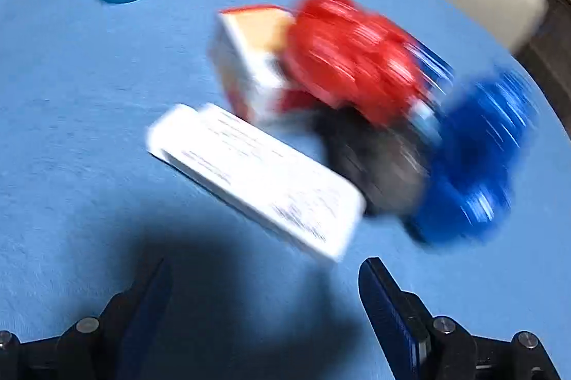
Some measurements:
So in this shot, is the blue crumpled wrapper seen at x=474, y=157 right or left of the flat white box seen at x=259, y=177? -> right
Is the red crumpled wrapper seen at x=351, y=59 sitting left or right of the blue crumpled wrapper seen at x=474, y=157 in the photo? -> left
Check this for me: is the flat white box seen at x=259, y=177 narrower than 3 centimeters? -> no
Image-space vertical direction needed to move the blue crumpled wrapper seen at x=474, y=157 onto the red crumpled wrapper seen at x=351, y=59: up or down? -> up
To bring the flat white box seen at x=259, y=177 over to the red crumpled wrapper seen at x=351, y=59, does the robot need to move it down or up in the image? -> up
